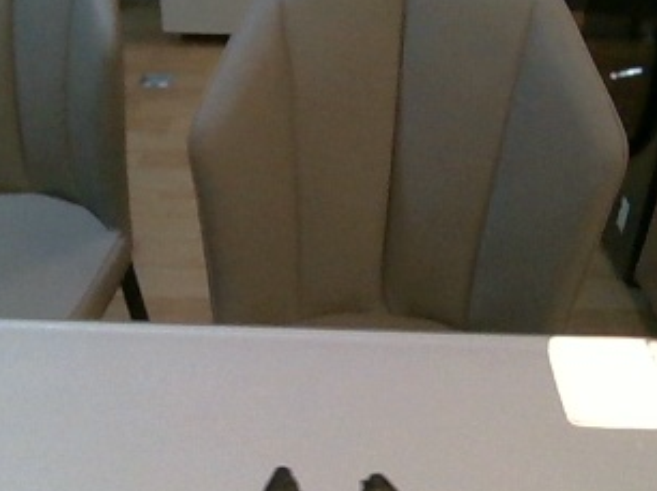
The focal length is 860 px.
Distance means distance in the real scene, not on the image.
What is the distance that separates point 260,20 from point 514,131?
317 millimetres

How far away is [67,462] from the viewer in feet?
1.908

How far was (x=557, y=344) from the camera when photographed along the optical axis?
0.716 metres

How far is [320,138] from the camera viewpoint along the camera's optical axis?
1033 millimetres

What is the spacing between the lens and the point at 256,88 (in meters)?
0.976

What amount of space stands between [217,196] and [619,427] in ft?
1.702

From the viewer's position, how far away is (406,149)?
41.69 inches

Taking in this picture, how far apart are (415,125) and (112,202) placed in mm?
557

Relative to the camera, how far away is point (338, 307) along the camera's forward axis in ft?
3.825

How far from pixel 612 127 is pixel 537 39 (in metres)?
0.129

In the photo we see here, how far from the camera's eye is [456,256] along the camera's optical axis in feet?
3.602

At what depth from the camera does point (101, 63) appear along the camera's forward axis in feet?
4.011

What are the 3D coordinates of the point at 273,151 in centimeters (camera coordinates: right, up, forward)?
(-6.5, 10.9, 100.7)

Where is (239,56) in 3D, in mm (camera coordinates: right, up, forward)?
(-102, 212, 979)

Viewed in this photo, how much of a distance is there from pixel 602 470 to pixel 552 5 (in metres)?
0.592

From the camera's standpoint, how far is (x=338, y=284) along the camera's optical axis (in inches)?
44.91

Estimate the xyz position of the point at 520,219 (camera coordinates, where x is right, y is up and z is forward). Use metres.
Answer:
(0.224, 0.029, 1.033)

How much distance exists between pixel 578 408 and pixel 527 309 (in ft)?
1.367
